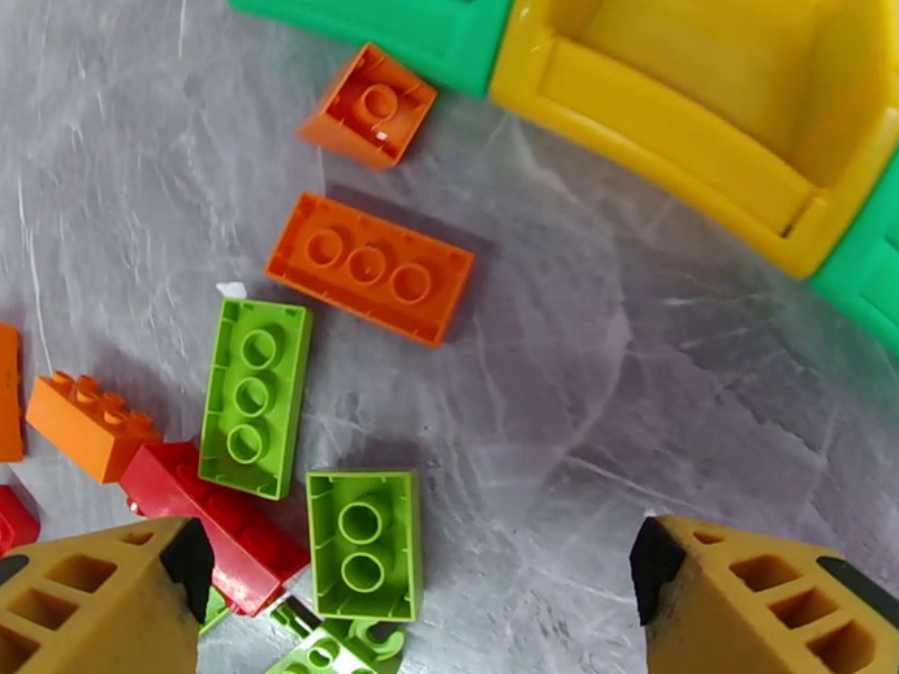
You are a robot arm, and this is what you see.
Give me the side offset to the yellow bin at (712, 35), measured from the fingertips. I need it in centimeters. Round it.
Right: 12cm.
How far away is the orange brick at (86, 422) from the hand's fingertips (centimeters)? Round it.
14cm.
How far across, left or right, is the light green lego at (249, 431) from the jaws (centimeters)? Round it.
Left: 6cm.
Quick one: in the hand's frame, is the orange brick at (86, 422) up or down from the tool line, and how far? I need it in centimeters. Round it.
Down: 3cm.
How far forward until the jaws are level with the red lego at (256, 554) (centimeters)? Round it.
3cm.
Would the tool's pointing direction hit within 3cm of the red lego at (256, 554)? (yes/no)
No.
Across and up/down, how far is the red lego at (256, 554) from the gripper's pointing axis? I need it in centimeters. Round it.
Left: 5cm, down: 6cm.
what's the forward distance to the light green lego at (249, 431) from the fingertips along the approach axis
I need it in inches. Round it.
3in.
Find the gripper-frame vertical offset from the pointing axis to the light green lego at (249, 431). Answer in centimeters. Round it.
Down: 4cm.
